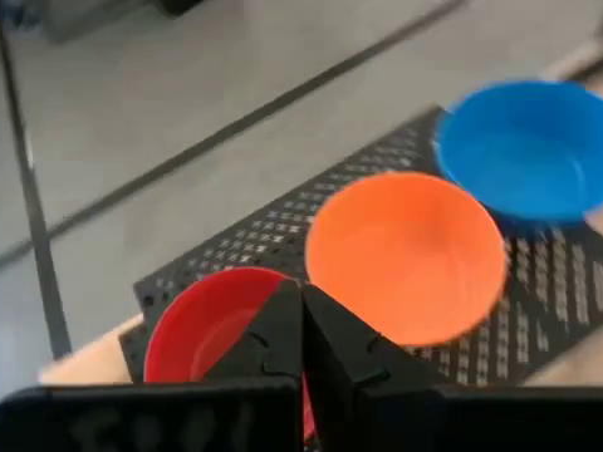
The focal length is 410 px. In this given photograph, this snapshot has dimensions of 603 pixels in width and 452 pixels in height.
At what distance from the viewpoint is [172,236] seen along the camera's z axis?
1.55 meters

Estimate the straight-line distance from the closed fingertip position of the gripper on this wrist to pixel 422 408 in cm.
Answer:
6.8

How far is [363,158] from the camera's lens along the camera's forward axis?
0.37 metres

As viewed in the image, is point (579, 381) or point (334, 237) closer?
point (334, 237)

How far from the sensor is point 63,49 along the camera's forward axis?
2.42 metres

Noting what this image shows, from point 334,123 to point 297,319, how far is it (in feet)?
5.57

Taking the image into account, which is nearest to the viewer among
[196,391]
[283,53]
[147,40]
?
[196,391]

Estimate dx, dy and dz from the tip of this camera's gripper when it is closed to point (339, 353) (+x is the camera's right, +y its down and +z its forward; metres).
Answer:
(0.006, 0.002, -0.040)

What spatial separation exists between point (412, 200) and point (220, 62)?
6.668 ft

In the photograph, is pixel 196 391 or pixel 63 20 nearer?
pixel 196 391

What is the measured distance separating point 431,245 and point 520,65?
69.51 inches

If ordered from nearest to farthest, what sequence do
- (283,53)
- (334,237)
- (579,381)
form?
(334,237)
(579,381)
(283,53)

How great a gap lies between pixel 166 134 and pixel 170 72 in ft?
1.51

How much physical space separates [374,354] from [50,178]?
2.18m

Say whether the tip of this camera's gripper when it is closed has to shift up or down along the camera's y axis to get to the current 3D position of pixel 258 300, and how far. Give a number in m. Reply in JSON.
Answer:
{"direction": "down", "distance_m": 0.032}

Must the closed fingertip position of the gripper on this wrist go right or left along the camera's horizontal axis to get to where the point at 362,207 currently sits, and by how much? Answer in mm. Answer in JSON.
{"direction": "right", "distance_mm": 41}

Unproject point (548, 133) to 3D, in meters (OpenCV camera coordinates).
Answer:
(0.184, -0.069, 0.319)

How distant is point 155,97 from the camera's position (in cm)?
202.5

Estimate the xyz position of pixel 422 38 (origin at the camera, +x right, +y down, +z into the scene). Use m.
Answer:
(0.546, -0.853, 1.898)

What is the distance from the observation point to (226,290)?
27.9 cm

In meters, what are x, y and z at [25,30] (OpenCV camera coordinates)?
(-1.891, -1.342, 2.624)

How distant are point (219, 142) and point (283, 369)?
179.2cm

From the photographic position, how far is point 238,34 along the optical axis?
217.2 centimetres

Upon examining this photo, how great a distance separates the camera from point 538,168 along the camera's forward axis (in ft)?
1.04

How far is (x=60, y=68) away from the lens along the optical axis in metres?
2.32

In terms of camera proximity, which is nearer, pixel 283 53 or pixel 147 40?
pixel 283 53

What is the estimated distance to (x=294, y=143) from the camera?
1.69 meters
